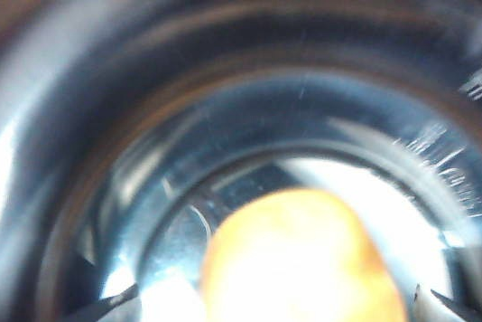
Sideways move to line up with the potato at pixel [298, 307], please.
Right: 0.2 inches.

